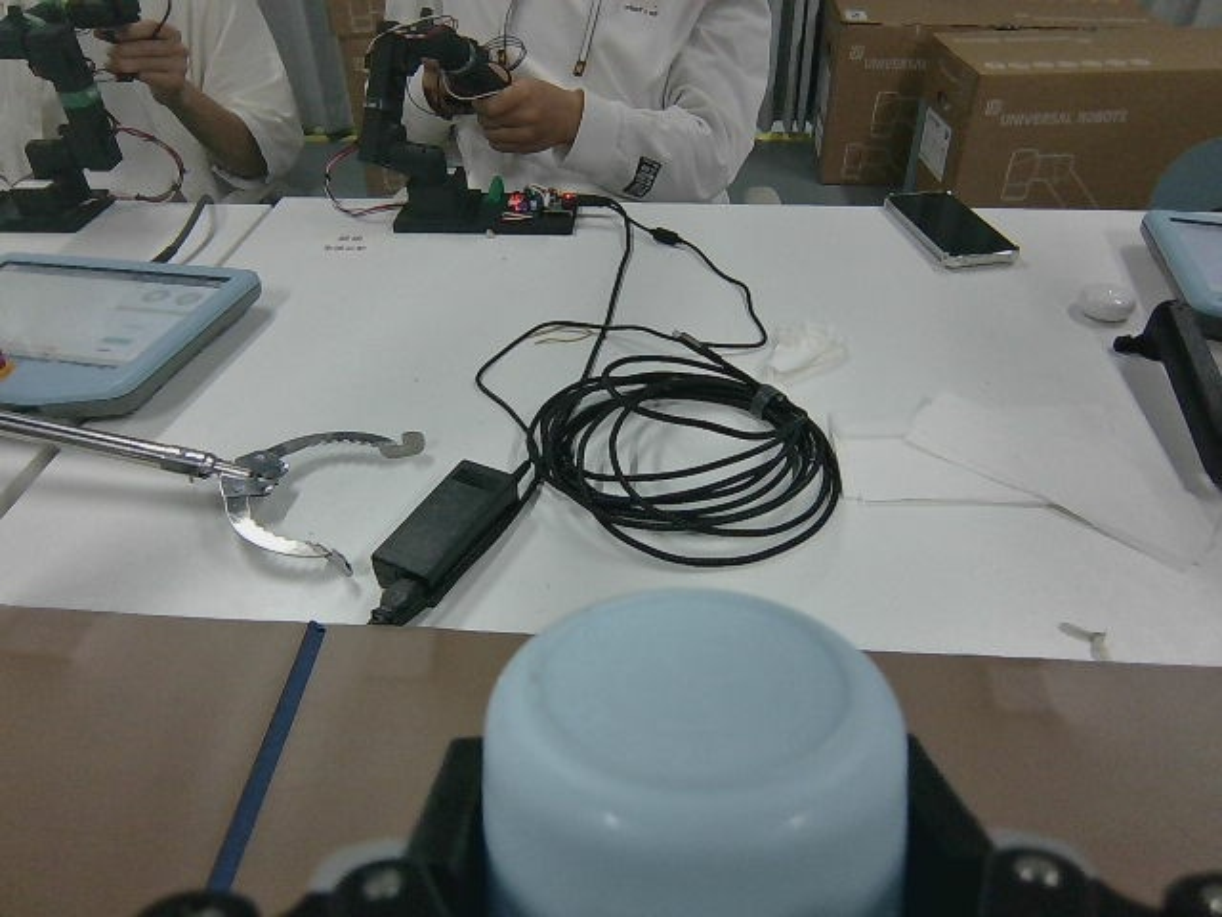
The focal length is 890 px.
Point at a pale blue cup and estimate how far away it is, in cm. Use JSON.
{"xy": [697, 749], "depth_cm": 11.0}
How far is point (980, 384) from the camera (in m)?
0.735
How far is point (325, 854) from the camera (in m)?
0.364
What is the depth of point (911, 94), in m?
2.645
